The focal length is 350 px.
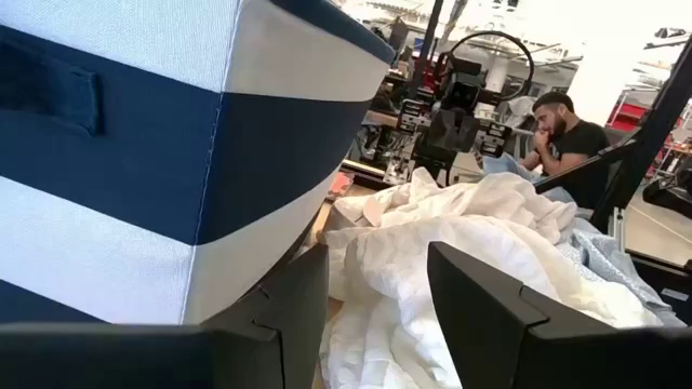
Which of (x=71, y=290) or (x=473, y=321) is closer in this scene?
(x=473, y=321)

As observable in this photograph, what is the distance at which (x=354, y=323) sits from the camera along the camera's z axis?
34.5 cm

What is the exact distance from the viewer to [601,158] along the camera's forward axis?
68.9 centimetres

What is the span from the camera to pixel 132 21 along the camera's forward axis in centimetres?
11.6

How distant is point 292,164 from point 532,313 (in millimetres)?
166

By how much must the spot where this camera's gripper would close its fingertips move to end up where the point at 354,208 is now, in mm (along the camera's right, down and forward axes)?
(-2, -4, 418)

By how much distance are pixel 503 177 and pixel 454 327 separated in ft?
1.868

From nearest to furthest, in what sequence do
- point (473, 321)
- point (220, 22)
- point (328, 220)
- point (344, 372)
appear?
point (473, 321), point (220, 22), point (344, 372), point (328, 220)

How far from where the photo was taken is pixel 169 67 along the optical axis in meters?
0.121

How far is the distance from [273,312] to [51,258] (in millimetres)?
168

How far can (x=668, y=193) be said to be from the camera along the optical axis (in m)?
1.030

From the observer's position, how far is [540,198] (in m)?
0.596

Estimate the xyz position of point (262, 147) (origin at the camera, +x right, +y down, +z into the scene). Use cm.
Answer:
(-4.0, -2.3, 16.3)

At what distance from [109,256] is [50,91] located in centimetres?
7.4

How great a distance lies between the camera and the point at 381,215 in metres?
0.554

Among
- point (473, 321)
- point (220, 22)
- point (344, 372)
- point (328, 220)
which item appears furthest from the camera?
point (328, 220)

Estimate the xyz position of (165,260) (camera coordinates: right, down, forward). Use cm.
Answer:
(-8.2, 2.8, 15.6)

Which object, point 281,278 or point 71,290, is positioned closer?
point 281,278

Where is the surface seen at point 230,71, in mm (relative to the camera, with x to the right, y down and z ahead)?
(-41, -44, 121)

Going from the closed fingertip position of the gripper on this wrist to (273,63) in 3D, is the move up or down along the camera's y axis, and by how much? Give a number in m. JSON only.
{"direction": "up", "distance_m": 0.071}

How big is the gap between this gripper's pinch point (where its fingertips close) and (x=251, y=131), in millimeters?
79

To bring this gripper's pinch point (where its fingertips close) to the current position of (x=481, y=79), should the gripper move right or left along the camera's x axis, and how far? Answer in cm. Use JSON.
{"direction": "right", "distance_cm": 20.9}

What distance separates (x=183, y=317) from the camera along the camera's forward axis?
16.8 cm

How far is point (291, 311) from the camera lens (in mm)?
64

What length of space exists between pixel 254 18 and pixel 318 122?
9.6 cm

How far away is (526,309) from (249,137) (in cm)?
12.2

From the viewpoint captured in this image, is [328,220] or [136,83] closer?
[136,83]
